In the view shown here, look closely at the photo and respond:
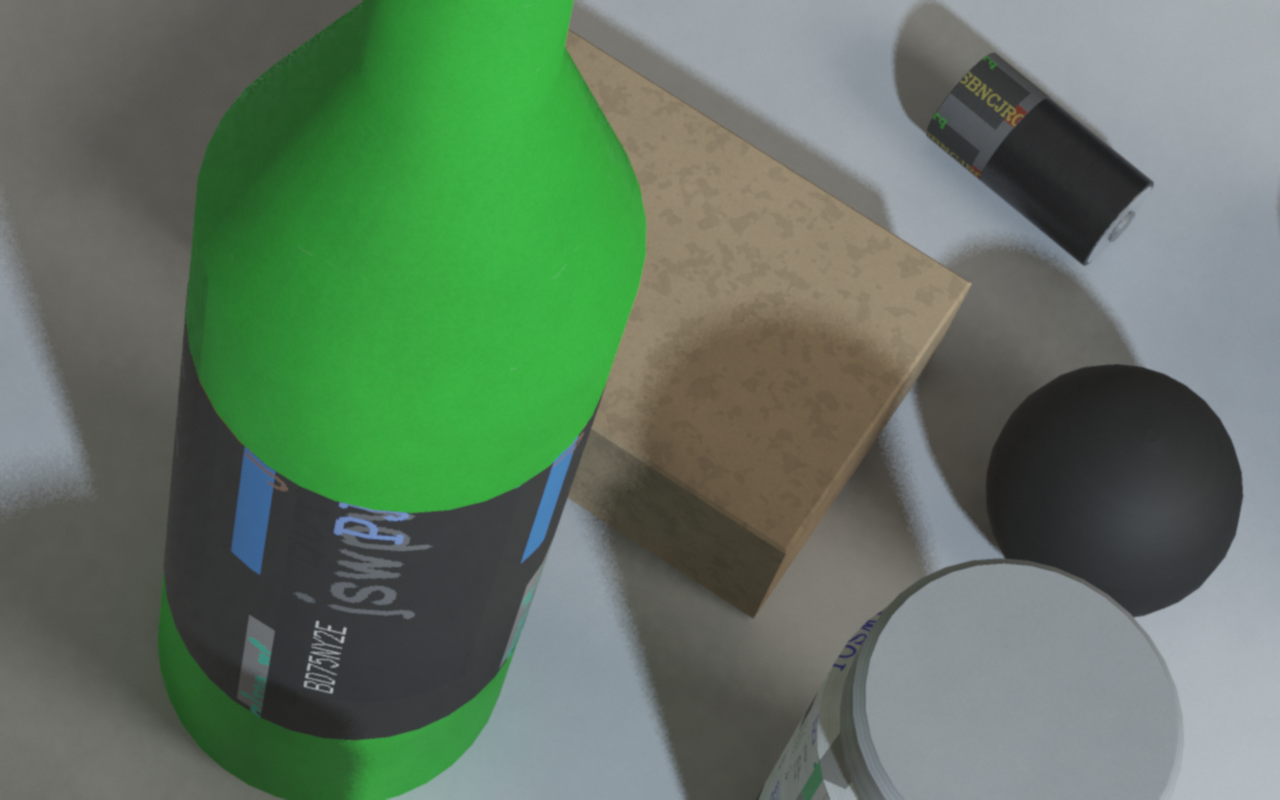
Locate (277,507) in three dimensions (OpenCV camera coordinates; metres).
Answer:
(-0.064, 0.019, 0.570)

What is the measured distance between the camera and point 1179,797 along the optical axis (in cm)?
72.4

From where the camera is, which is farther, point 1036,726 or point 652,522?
point 652,522

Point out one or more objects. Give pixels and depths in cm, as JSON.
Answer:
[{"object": "battery", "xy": [1039, 158], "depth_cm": 76.6}]

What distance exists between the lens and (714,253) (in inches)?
28.51

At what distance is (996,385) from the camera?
0.764 meters

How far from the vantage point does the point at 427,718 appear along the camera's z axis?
655mm

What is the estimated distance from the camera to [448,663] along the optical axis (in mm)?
631

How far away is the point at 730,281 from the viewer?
28.41 inches

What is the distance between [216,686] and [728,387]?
5.20 inches

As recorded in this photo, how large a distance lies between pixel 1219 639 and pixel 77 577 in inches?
10.16

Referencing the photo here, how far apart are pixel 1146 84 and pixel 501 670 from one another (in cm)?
24.8

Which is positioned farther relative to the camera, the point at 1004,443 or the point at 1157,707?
the point at 1004,443

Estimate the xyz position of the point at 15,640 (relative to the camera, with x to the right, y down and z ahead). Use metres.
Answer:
(-0.134, 0.052, 0.696)

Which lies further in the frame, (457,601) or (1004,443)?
(1004,443)

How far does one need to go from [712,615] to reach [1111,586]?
89 mm

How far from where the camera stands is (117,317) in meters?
0.734

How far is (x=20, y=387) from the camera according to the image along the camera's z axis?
2.371 ft
